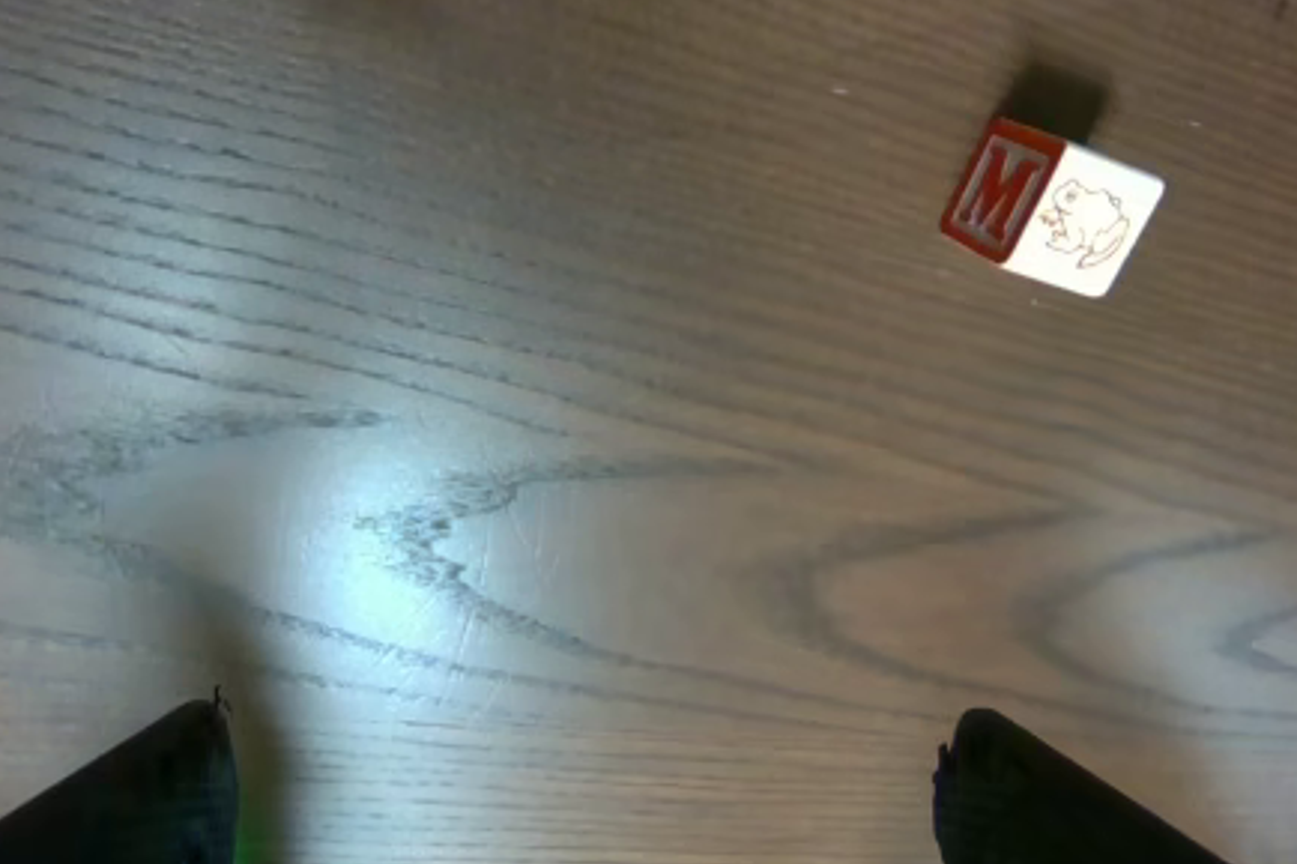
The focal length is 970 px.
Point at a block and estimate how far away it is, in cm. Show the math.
Pixel: (1050, 207)
Edge pixels: (965, 174), (1133, 245)
Size in pixels = √((1133 - 965)² + (245 - 174)²) = 182 px
True size ≈ 4.1 cm
Distance from the camera = focal length × true size / size in pixels = 970 × 4.1 / 182 = 21.9 cm
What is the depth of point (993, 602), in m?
0.312
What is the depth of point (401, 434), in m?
0.237
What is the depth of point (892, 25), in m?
0.217
